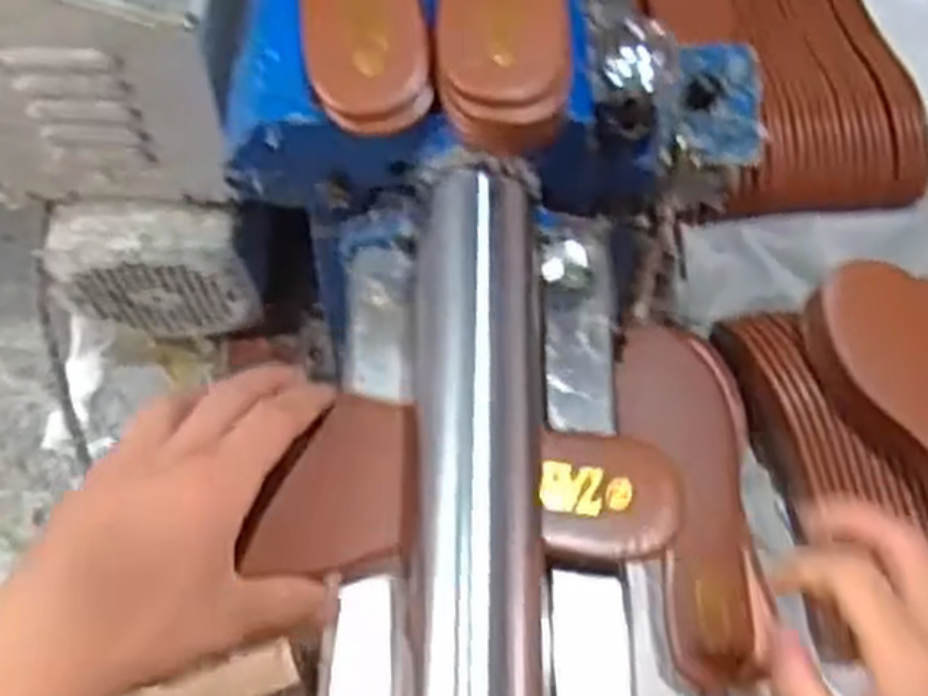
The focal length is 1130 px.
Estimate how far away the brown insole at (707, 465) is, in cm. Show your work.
Edge pixels: (657, 324), (741, 688)
Real size: about 23.9 cm
Size in the image = sqrt((741 - 657)^2 + (688 - 324)^2) = 374 px
Depth = focal length * real size / size in the image = 1130 * 23.9 / 374 = 72.2 cm
